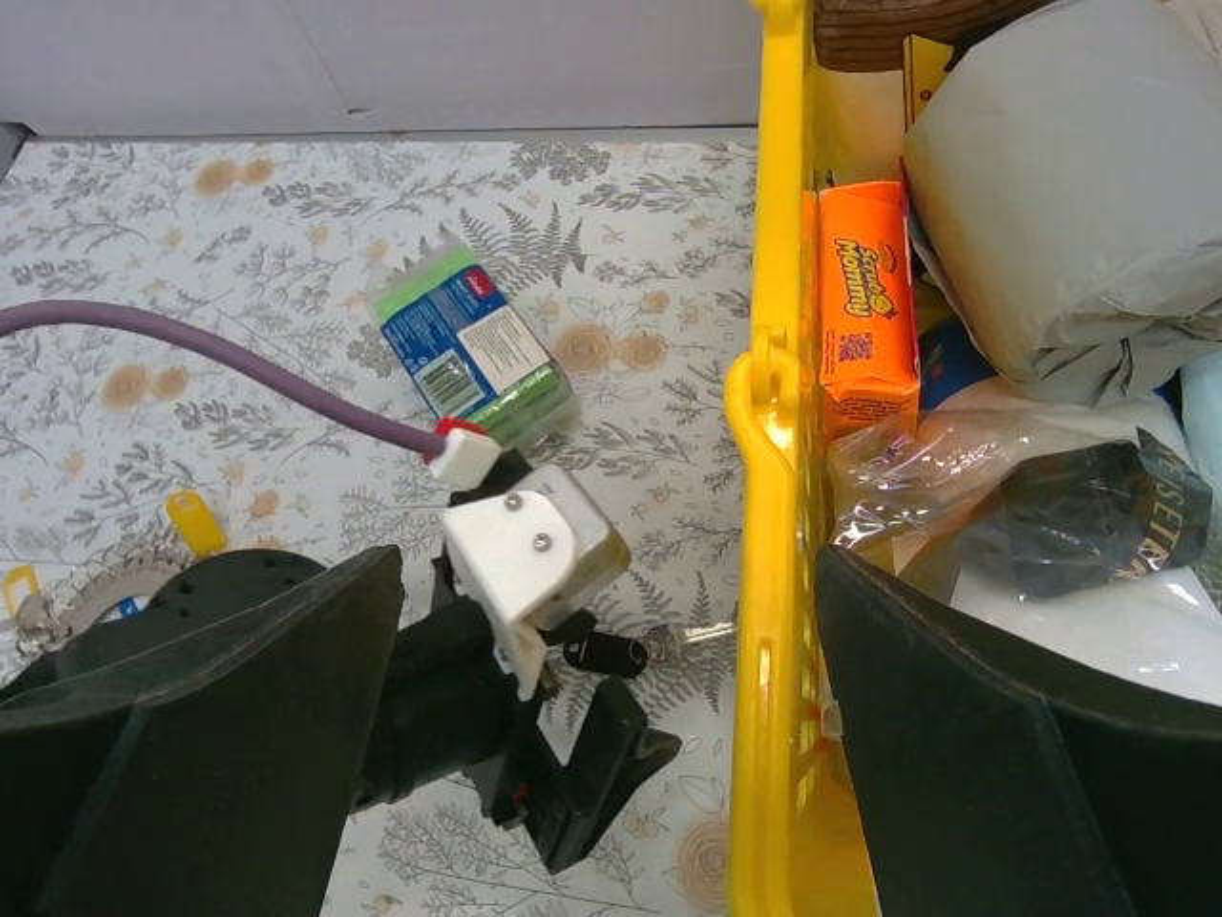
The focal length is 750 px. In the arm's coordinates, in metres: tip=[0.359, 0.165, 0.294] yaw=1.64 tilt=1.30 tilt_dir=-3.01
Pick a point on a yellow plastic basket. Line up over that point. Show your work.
Yellow plastic basket: at (799, 860)
Spot straight below the gripper: (715, 714)
Gap right in the picture ≈ 0.034 m
Gap up in the picture ≈ -0.056 m
Picture right, in the arm's axes = (cos(yaw), sin(yaw)) = (cos(1.64), sin(1.64)) = (-0.069, 0.998)
Picture up, in the arm's axes = (-sin(yaw), cos(yaw)) = (-0.998, -0.069)
Move = gap right × picture right + gap up × picture up = 0.034 × (-0.069, 0.998) + (-0.056) × (-0.998, -0.069) = (0.054, 0.038) m
Goal = tip + move = (0.359, 0.165) + (0.054, 0.038) = (0.413, 0.203) m
Distance to move = √(0.054² + 0.038²) = 0.066 m
Lined up before moving (within 0.02 m)? 0.066 ≥ 0.02, so no
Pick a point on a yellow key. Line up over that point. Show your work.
Yellow key: at (188, 511)
Spot straight below the gripper: (715, 714)
Gap right in the picture ≈ -0.326 m
Gap up in the picture ≈ 0.124 m
Picture right, in the arm's axes = (cos(yaw), sin(yaw)) = (cos(1.64), sin(1.64)) = (-0.069, 0.998)
Picture up, in the arm's axes = (-sin(yaw), cos(yaw)) = (-0.998, -0.069)
Move = gap right × picture right + gap up × picture up = -0.326 × (-0.069, 0.998) + 0.124 × (-0.998, -0.069) = (-0.101, -0.334) m
Goal = tip + move = (0.359, 0.165) + (-0.101, -0.334) = (0.258, -0.169) m
Distance to move = √((-0.101)² + (-0.334)²) = 0.349 m
Lined up before moving (within 0.02 m)? 0.349 ≥ 0.02, so no
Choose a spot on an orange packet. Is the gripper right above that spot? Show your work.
Orange packet: at (863, 291)
Spot straight below the gripper: (715, 714)
Gap right in the picture ≈ 0.081 m
Gap up in the picture ≈ 0.152 m
Picture right, in the arm's axes = (cos(yaw), sin(yaw)) = (cos(1.64), sin(1.64)) = (-0.069, 0.998)
Picture up, in the arm's axes = (-sin(yaw), cos(yaw)) = (-0.998, -0.069)
Move = gap right × picture right + gap up × picture up = 0.081 × (-0.069, 0.998) + 0.152 × (-0.998, -0.069) = (-0.157, 0.070) m
Goal = tip + move = (0.359, 0.165) + (-0.157, 0.070) = (0.202, 0.235) m
Distance to move = √((-0.157)² + 0.070²) = 0.172 m
Lined up (within 0.02 m)? 0.172 ≥ 0.02, so no
